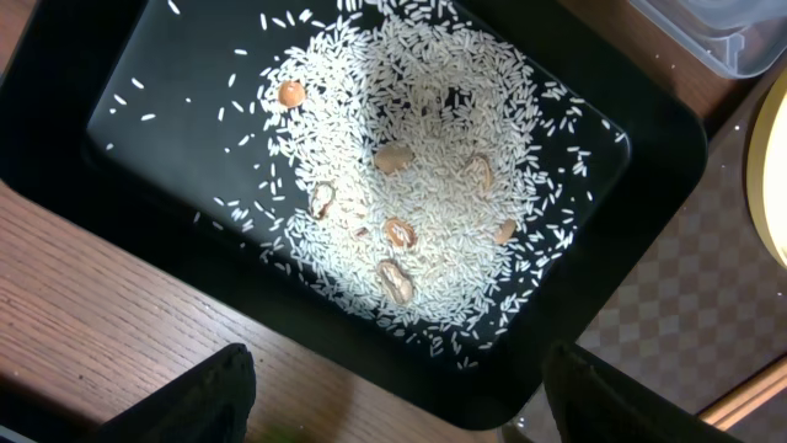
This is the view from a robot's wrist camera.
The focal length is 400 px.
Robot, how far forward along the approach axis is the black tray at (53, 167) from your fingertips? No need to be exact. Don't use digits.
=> ten centimetres
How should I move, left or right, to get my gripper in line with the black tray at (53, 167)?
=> left
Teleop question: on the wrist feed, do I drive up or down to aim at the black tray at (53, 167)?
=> up
